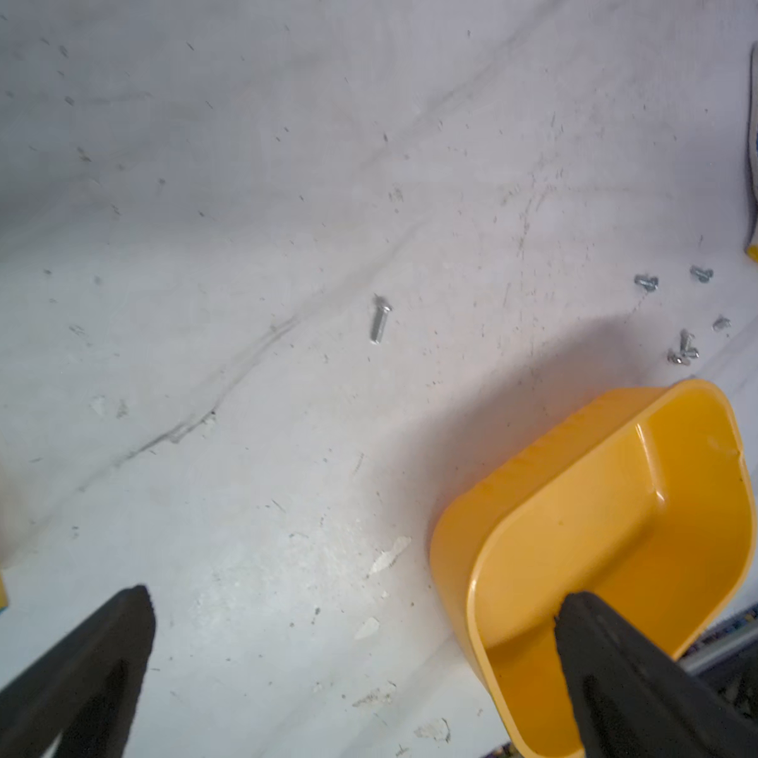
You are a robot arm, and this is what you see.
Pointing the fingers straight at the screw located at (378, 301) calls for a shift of 0.4 in right and 0.1 in up.
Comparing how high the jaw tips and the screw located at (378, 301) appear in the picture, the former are lower.
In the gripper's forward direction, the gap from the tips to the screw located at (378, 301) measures 8.0 in.
